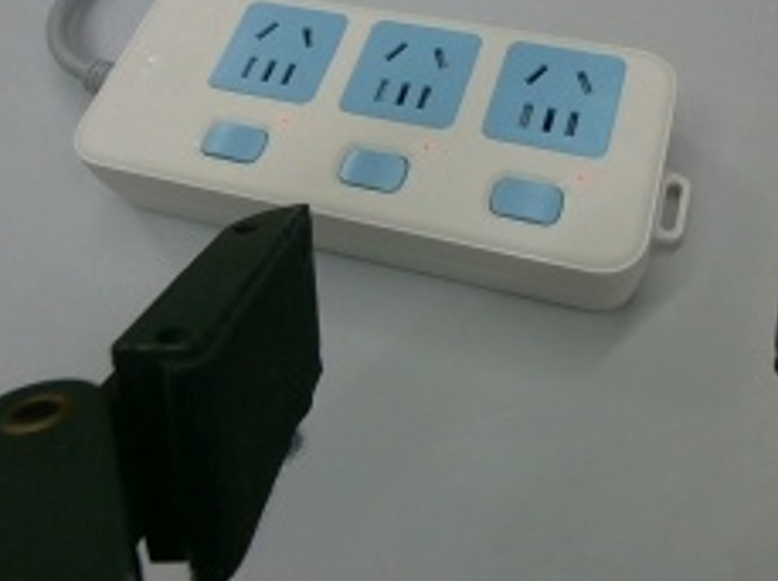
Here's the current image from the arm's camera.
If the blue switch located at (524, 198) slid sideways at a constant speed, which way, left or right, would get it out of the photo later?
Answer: left
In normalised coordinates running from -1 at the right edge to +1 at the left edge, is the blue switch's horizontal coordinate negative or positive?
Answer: negative
